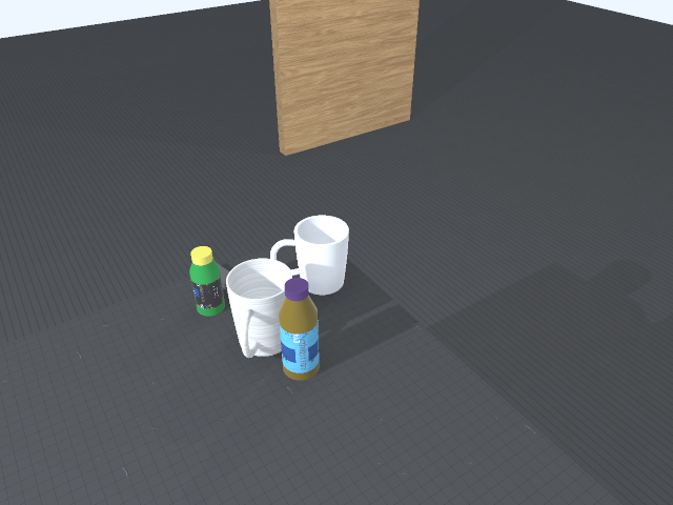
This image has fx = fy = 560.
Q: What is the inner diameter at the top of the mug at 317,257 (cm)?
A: Approx. 7.5 centimeters.
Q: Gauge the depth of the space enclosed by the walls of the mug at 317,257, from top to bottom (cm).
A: Approx. 9.6 centimeters.
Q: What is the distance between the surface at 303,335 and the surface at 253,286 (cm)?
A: Approx. 14.4 centimeters.
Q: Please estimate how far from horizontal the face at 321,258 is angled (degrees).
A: Approx. 87°.
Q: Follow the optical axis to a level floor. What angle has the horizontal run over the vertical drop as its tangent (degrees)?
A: Approx. 54°.
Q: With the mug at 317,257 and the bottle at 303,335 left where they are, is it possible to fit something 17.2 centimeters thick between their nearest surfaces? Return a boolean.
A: False
